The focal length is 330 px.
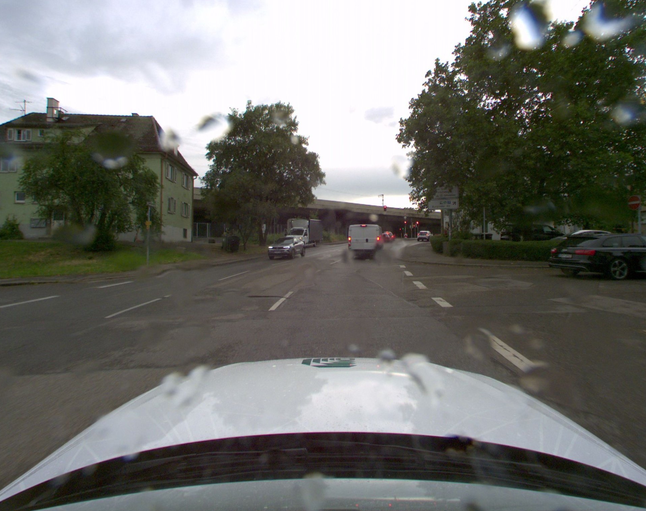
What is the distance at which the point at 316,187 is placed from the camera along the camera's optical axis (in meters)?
35.0

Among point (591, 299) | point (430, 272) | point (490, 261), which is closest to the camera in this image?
point (591, 299)

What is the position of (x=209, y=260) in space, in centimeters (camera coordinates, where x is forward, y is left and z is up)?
(2075, 724, -27)

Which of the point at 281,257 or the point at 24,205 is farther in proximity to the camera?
the point at 24,205

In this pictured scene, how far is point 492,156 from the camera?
21.3m

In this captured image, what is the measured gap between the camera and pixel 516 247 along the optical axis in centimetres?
1627

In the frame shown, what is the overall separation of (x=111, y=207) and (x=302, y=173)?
17.8 m

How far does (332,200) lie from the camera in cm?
6233

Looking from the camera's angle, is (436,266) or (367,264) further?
(367,264)

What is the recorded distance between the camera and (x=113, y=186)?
59.3ft

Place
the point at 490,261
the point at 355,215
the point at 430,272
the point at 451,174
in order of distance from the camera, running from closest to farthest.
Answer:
1. the point at 430,272
2. the point at 490,261
3. the point at 451,174
4. the point at 355,215

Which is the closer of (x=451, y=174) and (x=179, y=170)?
(x=451, y=174)

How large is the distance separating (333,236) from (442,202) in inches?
1349

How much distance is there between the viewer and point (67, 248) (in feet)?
68.6

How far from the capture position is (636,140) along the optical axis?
1710 cm

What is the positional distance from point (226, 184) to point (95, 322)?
25.0 metres

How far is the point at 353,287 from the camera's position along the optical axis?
32.2ft

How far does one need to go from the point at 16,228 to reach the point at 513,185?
35.3 meters

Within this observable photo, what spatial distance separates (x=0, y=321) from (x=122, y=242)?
20631 mm

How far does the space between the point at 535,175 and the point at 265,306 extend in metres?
19.6

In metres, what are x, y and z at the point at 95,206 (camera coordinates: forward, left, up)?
(17.84, 12.54, 2.70)

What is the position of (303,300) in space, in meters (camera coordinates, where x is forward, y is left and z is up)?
(8.04, 0.48, -1.08)

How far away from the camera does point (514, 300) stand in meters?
7.45
